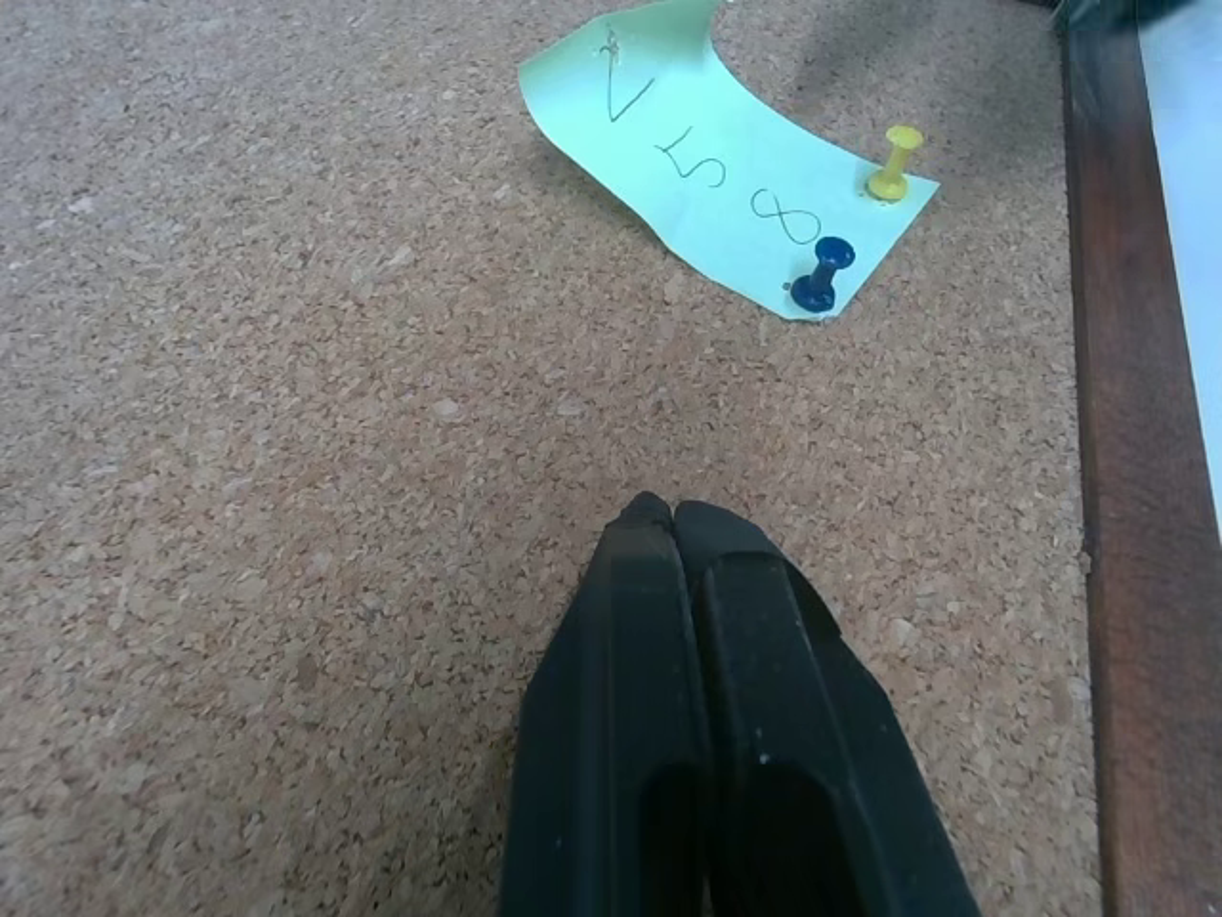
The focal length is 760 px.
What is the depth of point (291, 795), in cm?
8.5
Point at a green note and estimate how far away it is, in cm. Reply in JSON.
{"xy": [739, 190], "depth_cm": 15.0}
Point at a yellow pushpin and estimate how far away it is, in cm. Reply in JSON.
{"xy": [888, 186], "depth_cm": 14.9}
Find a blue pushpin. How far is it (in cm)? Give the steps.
Position in the image: (812, 291)
Endpoints: (806, 310), (838, 238)
Span in the image = √((838 - 806)² + (310 - 238)²) = 79 px
Physical span ≈ 1.3 cm
Depth = focal length × physical span / span in the image = 760 × 1.3 / 79 = 12.5 cm
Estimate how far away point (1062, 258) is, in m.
0.144
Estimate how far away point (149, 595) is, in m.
0.097
